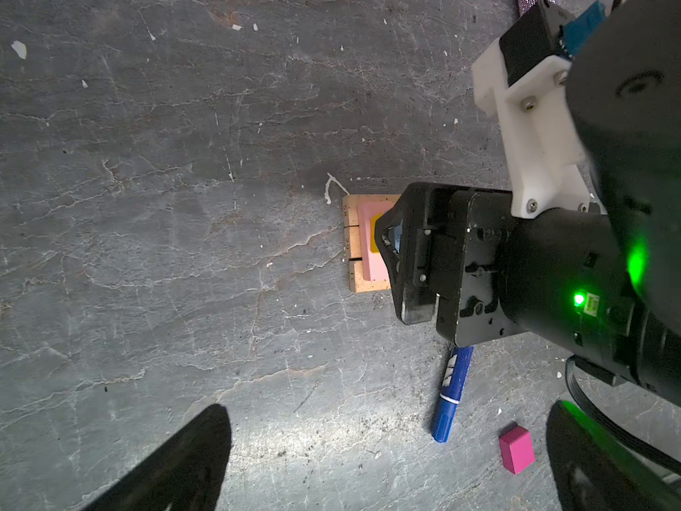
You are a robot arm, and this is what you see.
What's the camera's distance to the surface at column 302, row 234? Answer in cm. 27.6 cm
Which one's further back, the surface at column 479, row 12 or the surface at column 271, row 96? The surface at column 479, row 12
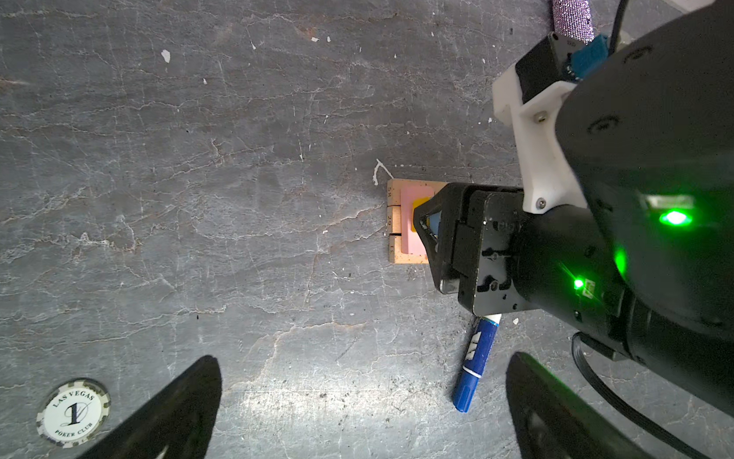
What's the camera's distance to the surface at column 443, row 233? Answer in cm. 18.6 cm
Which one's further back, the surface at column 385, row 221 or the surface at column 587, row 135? The surface at column 385, row 221
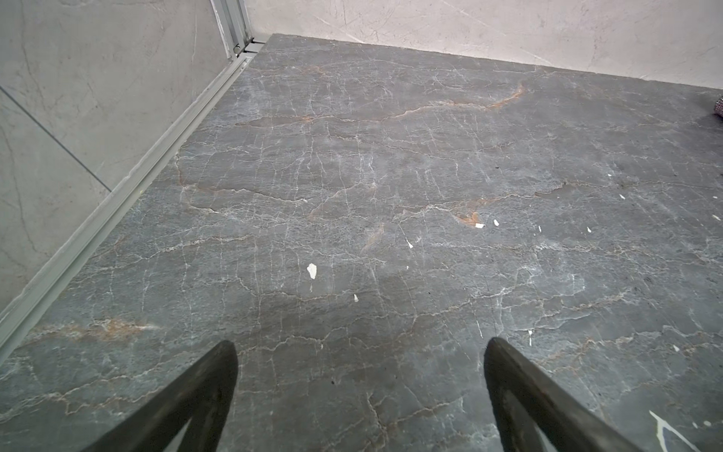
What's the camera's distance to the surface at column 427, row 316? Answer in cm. 15.8 cm
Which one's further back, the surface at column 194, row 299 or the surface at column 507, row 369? The surface at column 194, row 299
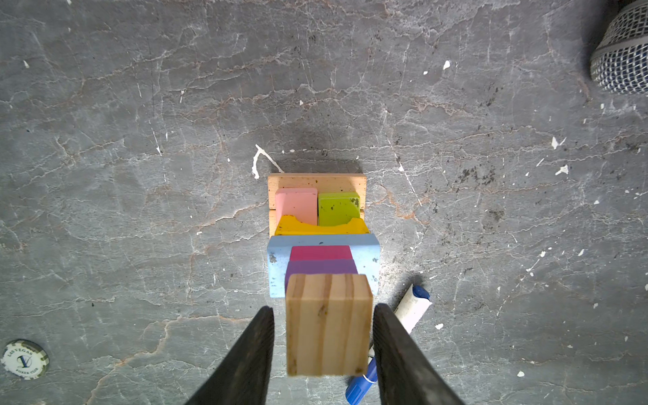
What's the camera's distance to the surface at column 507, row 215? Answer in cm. 19.9 cm
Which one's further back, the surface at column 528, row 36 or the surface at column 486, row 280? The surface at column 486, row 280
